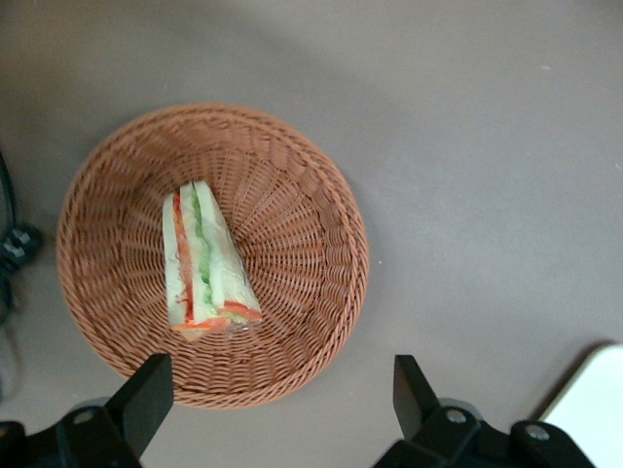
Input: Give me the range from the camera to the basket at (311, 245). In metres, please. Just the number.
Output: 0.387
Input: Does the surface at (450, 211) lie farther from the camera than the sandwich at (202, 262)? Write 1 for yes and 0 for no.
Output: 1
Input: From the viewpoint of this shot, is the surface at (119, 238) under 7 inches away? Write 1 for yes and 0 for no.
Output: 0
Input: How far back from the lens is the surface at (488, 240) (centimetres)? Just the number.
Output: 39.9
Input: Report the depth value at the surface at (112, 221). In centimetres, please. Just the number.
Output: 38.2
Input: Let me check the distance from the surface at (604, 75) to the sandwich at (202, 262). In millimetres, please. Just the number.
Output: 422
